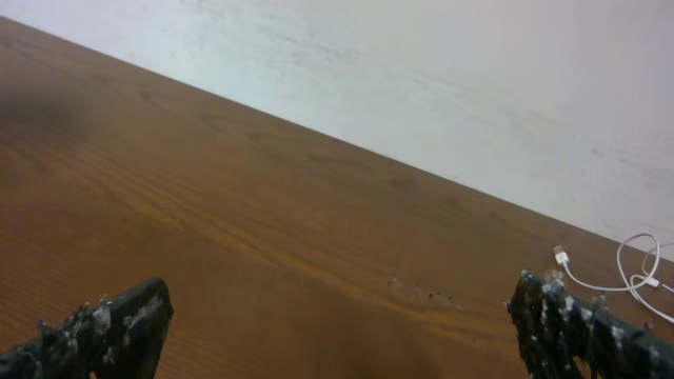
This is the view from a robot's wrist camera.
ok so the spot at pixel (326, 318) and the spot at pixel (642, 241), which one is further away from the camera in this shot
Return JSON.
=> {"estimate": "spot at pixel (642, 241)"}
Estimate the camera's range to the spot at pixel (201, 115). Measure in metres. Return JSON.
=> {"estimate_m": 0.555}
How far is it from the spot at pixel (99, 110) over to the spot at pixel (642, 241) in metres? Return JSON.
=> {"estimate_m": 0.889}
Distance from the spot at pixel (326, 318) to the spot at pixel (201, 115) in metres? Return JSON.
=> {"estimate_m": 0.407}
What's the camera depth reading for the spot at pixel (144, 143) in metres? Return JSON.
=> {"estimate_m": 0.442}
